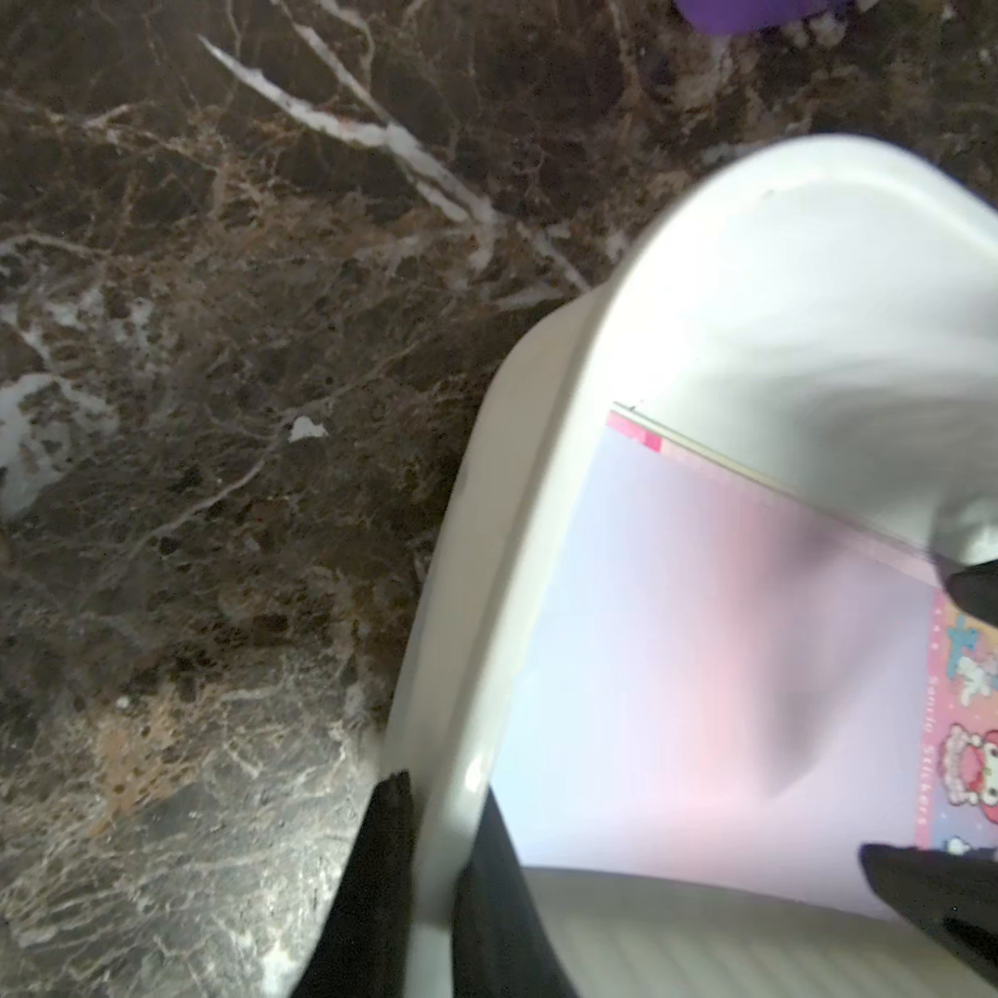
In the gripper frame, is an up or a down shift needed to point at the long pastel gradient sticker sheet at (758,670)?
The gripper should go down.

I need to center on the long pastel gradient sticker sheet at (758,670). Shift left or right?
My answer: right.

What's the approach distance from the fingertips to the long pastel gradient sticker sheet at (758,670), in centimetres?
Estimated 4.9 cm.

